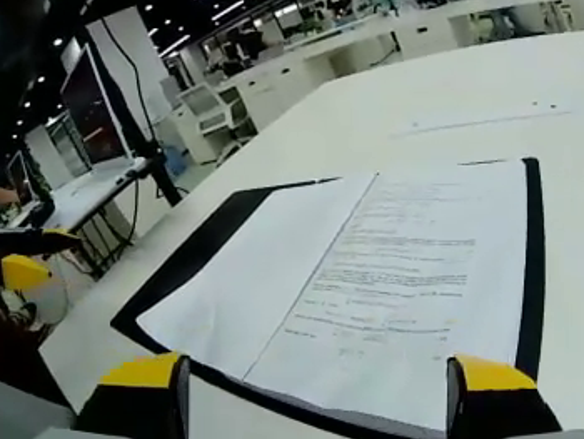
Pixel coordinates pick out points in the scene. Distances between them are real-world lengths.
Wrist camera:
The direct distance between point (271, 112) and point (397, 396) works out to 2.888m.
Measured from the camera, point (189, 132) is 3.533m away.
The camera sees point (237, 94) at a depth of 3.293m.
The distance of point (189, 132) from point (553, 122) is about 3.564m.
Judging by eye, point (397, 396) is 0.184m from the camera.
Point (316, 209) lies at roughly 0.437m from the camera.
